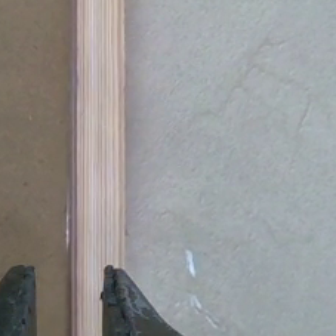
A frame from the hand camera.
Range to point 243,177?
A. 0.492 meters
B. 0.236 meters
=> B
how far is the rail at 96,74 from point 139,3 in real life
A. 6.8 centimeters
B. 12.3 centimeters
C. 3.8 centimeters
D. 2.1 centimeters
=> C
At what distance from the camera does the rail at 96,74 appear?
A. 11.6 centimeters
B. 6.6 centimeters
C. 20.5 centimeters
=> C
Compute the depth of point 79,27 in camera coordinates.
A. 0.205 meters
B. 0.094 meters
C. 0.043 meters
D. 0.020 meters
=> A
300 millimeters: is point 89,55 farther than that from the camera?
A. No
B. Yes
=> A
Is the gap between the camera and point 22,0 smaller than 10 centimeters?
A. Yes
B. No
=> B
